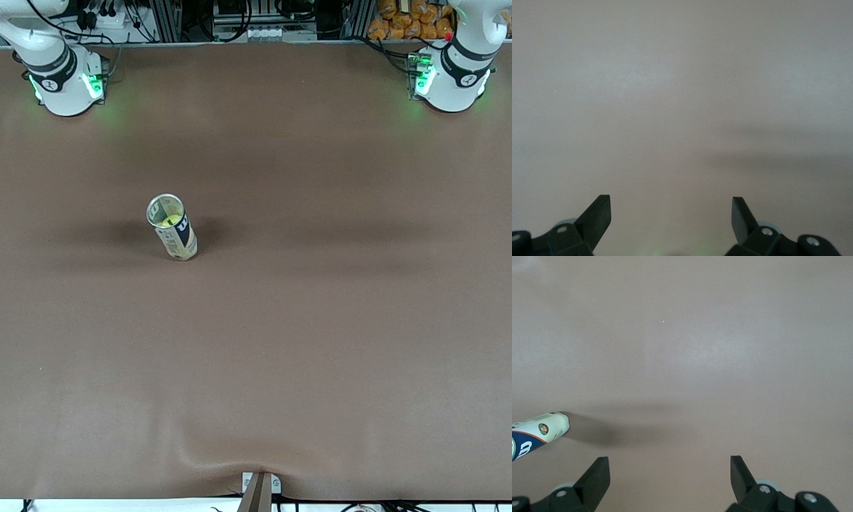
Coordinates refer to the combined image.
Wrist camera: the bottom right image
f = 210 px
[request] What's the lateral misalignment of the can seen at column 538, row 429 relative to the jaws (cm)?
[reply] left: 30.2
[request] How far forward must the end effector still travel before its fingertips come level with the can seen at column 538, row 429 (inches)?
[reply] 10.9
